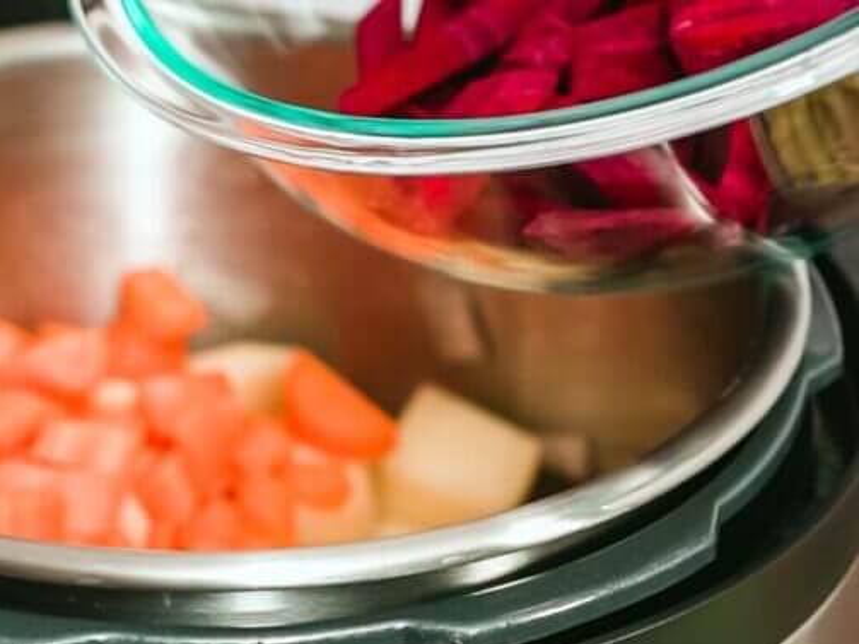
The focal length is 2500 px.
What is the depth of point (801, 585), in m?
0.421
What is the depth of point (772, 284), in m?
0.469
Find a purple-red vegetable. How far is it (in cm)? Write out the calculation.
Pixel: (612, 231)
Edge pixels: (523, 233), (699, 226)
Span in pixels = √((699 - 523)² + (233 - 226)²) = 176 px
Real span ≈ 3.0 cm
Depth = focal length · real span / span in pixels = 2500 · 3.0 / 176 = 42.6 cm
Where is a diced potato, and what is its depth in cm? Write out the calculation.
Pixel: (455, 462)
Edge pixels: (381, 472), (542, 451)
Span in pixels = √((542 - 381)² + (472 - 451)²) = 162 px
Real span ≈ 3.5 cm
Depth = focal length · real span / span in pixels = 2500 · 3.5 / 162 = 54.0 cm
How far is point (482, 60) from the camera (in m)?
0.417
